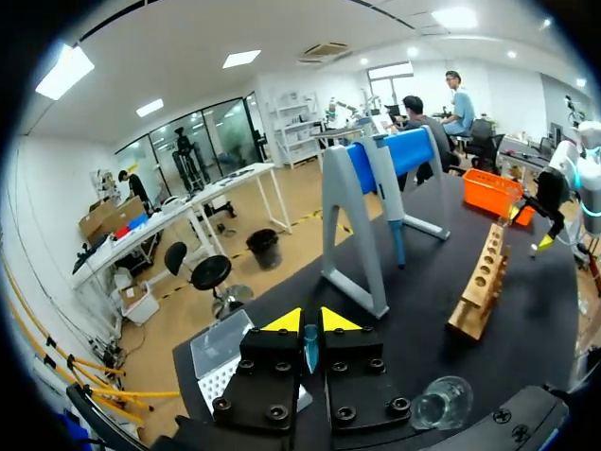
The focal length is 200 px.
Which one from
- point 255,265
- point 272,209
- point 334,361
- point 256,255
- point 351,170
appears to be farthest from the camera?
point 272,209

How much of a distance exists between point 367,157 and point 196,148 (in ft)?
9.86

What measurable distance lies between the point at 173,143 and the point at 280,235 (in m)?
4.51

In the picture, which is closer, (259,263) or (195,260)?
(259,263)

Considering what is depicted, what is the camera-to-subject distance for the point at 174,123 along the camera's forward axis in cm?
409.9

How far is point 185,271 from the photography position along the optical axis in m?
1.97

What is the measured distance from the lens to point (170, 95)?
286.3 cm

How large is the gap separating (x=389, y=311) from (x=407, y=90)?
6070 millimetres

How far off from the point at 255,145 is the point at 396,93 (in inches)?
175.09

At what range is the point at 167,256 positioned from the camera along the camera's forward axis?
42.87 inches

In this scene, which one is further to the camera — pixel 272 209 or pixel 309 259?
pixel 272 209

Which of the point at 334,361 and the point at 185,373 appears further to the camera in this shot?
the point at 185,373

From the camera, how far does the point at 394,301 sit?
325 mm

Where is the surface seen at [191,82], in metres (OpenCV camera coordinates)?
(-2.194, -2.866, 2.804)

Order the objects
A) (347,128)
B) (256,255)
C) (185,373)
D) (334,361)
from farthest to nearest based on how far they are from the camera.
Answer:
(347,128)
(256,255)
(185,373)
(334,361)

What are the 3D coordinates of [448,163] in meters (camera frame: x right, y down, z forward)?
(1.404, -0.625, 1.485)

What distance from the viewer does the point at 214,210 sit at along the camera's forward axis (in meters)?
2.88

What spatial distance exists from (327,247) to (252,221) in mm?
2376

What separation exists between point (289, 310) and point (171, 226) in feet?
13.34

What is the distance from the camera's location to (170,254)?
1119 mm

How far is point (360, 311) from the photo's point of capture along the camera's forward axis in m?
0.33

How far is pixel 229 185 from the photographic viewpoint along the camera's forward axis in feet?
5.11

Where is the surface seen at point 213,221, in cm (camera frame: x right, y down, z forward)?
(-141.0, -7.2, 304.9)
